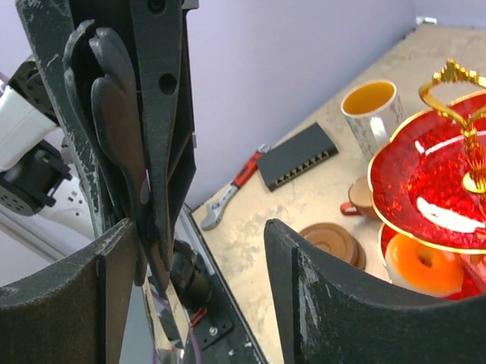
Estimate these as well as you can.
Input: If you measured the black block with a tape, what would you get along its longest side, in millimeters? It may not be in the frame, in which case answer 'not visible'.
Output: 158 mm
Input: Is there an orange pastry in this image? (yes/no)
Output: Yes
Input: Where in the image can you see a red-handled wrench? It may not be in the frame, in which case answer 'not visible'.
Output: x=235, y=184
